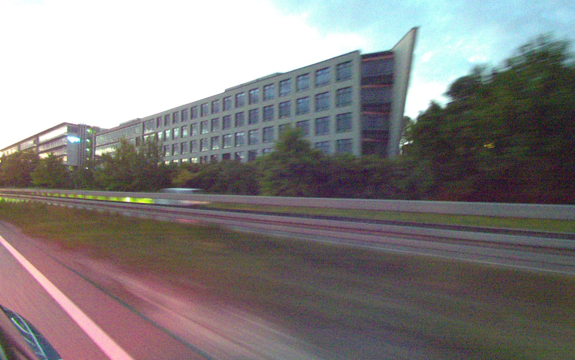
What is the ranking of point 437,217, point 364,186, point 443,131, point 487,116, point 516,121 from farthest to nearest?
point 364,186 > point 443,131 > point 487,116 > point 516,121 > point 437,217

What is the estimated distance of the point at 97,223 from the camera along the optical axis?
11039 millimetres

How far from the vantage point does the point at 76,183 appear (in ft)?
234

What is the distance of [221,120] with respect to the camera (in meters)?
57.7

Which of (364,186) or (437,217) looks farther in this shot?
(364,186)

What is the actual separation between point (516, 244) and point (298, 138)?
28660 mm

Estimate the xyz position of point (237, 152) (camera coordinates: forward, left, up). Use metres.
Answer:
(54.57, 8.85, 4.70)

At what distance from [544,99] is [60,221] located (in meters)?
25.6

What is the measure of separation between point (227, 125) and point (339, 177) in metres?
38.6

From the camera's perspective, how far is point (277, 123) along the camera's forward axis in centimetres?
4899

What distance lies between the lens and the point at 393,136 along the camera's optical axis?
3989cm

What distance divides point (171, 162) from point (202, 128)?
9.36 meters

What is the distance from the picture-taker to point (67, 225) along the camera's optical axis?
34.0ft

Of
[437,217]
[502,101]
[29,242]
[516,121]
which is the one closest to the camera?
[437,217]

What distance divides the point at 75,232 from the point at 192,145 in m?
56.7

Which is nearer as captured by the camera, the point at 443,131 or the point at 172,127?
the point at 443,131

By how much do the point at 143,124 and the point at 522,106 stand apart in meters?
76.6

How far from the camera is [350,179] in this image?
100ft

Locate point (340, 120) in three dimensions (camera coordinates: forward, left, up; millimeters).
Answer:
(42583, -7185, 7891)

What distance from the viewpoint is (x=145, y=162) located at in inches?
1970

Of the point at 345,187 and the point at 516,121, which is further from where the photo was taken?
the point at 345,187

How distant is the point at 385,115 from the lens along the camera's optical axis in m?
40.9

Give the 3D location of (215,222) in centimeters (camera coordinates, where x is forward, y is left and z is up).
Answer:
(809, 190, -108)
